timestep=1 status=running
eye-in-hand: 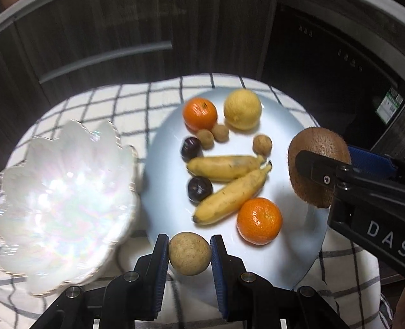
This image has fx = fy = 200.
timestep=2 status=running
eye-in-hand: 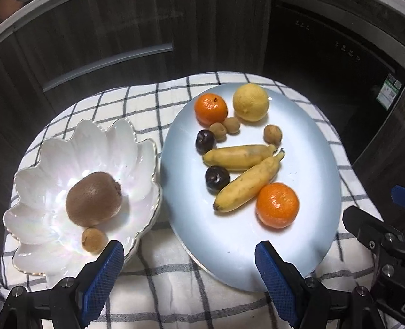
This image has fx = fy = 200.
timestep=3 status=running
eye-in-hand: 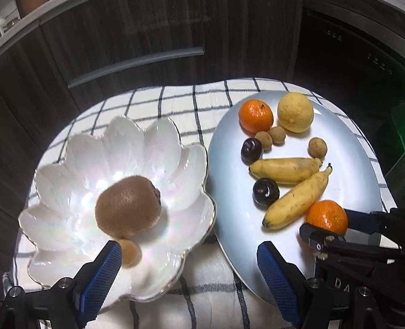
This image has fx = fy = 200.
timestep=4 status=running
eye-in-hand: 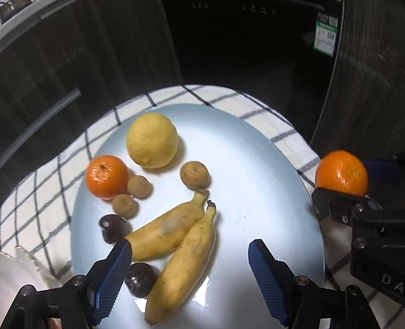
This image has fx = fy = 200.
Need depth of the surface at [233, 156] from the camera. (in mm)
Its depth is about 208 mm.
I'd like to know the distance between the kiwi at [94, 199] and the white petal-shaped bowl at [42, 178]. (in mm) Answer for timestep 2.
114 mm or so.
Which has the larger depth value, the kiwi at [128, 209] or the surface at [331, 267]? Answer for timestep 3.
The kiwi at [128, 209], I'd say.
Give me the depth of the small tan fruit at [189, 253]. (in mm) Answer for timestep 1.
99 mm, roughly.
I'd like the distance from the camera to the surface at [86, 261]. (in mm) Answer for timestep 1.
156 mm, roughly.
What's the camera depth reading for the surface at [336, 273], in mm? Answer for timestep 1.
Around 170 mm.
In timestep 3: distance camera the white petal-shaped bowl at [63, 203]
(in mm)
About 180 mm.
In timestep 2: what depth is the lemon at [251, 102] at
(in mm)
It's about 256 mm away.
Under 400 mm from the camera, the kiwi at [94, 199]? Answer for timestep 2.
yep
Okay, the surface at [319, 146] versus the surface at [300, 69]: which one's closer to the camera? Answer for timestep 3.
Closer: the surface at [319, 146]
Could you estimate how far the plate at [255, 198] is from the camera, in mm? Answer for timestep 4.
Approximately 178 mm.
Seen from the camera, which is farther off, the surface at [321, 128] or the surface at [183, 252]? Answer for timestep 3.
It would be the surface at [321, 128].
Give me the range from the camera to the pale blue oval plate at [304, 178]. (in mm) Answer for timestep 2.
It's about 231 mm away.
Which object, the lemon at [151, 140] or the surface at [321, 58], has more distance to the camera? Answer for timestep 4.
The surface at [321, 58] is the more distant one.
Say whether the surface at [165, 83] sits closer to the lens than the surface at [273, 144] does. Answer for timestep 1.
nope
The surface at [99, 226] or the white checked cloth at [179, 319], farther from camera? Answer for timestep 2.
The surface at [99, 226] sits farther back.
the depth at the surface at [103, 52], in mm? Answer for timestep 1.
Approximately 610 mm.
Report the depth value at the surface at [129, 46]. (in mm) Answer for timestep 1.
631 mm from the camera.
